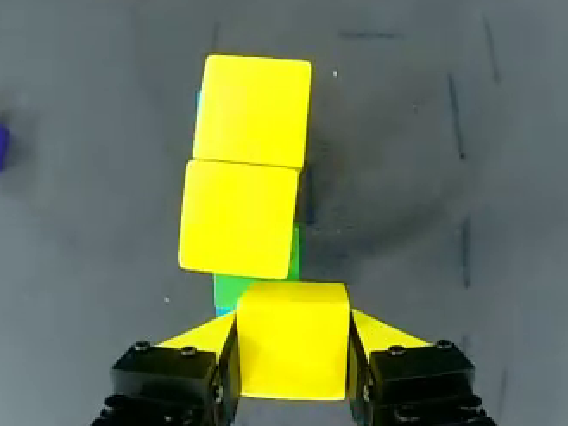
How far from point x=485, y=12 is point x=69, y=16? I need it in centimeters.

27

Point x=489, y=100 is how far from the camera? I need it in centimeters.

18

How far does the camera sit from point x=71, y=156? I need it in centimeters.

19

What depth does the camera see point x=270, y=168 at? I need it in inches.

4

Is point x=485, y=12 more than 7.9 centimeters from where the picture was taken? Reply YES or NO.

YES

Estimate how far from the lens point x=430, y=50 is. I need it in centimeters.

18

